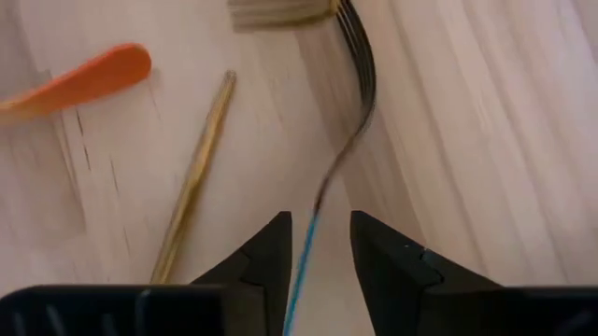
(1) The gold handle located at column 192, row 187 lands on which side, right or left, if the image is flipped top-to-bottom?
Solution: left
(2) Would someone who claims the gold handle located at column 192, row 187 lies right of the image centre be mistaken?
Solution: yes
